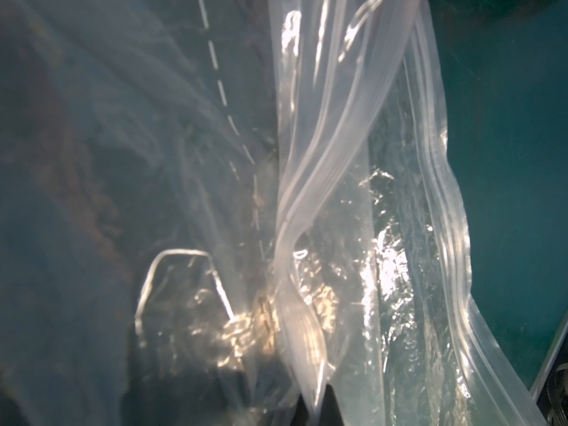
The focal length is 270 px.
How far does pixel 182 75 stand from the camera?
2.89 inches

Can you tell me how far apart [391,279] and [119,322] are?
96 mm

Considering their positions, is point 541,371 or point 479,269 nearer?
point 479,269

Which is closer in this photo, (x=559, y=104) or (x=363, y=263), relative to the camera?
(x=363, y=263)

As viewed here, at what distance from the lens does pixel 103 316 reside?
0.068 m

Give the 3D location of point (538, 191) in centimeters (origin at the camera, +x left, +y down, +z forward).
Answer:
(-21.6, -1.7, 20.7)

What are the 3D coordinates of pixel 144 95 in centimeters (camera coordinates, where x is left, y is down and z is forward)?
(3.3, -2.6, 7.1)

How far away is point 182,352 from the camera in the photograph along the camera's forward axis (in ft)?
0.250

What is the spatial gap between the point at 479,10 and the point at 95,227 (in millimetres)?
213

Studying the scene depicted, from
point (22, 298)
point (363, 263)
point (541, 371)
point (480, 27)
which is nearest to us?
point (22, 298)

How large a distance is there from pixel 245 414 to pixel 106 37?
102 mm

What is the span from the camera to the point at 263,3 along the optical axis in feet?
0.266

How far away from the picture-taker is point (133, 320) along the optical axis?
7.1cm

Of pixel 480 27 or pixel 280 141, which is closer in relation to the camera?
pixel 280 141

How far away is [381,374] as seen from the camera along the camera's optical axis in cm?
11.4

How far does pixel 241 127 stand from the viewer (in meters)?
0.080

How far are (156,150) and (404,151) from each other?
0.302 ft

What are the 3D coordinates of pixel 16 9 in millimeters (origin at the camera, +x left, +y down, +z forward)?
(53, -38, 63)

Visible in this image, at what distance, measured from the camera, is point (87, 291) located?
6.7 cm

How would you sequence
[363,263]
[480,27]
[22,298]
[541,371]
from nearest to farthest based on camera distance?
[22,298] → [363,263] → [480,27] → [541,371]

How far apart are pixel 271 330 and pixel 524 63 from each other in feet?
0.818

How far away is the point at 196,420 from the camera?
0.080m

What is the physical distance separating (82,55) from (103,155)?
0.021m
